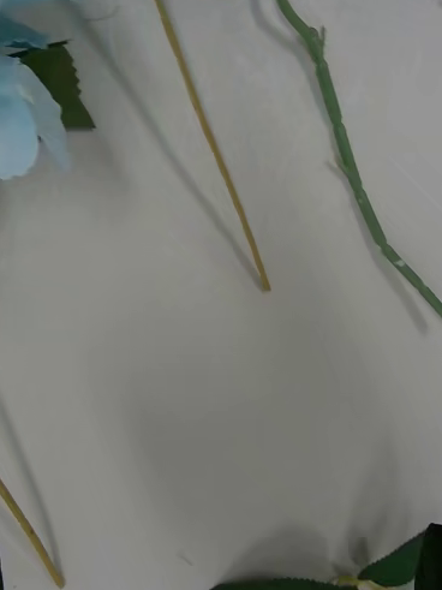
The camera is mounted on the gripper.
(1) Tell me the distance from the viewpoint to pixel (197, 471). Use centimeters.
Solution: 23.5
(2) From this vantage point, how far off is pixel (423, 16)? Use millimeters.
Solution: 241
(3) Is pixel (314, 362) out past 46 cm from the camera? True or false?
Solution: False.
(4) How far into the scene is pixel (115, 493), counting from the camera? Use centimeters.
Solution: 22.2
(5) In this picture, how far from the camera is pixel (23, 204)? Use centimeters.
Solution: 19.0
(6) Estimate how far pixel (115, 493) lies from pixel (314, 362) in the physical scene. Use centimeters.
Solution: 11.9
